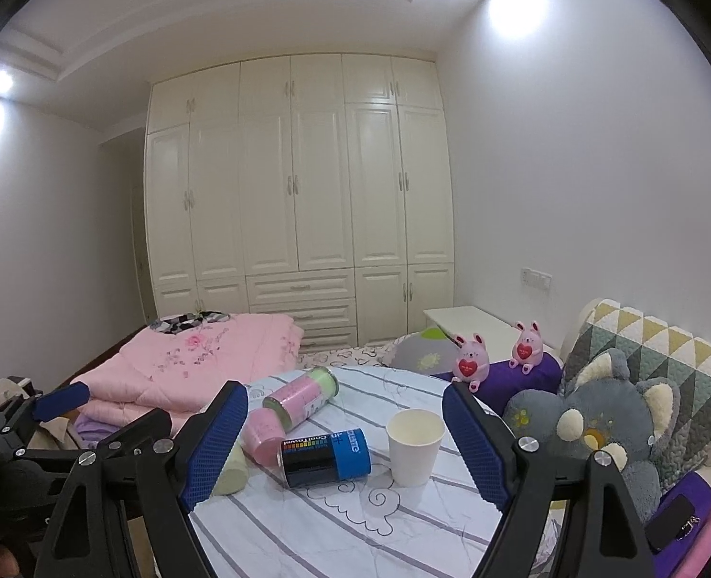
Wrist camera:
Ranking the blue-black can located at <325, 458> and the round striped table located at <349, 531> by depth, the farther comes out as the blue-black can.
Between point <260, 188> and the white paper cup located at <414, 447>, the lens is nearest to the white paper cup located at <414, 447>.
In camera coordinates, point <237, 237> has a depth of 1.96 m.
